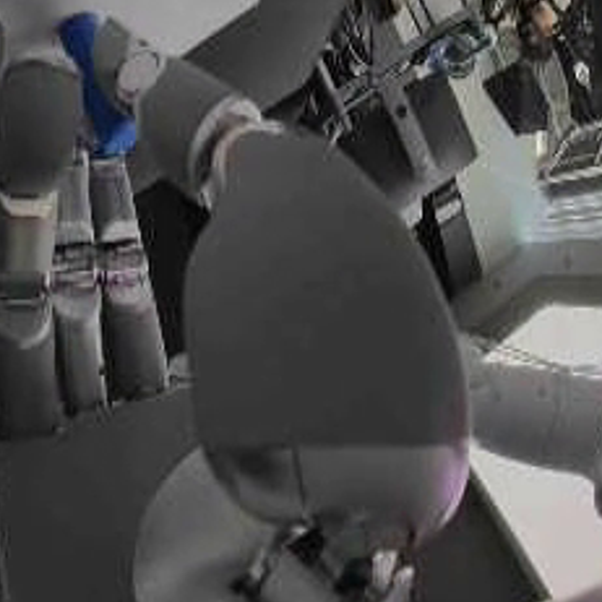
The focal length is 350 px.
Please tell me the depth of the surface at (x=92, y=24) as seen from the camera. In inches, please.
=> I'd say 3.4 in.
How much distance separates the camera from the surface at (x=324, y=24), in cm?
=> It's 32.4 cm away.
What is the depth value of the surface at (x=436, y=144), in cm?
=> It's about 124.4 cm away.
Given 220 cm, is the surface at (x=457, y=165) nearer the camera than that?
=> Yes.
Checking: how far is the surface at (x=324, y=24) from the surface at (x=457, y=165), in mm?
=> Around 1132 mm, point to point.
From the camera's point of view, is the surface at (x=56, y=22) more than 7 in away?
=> No.
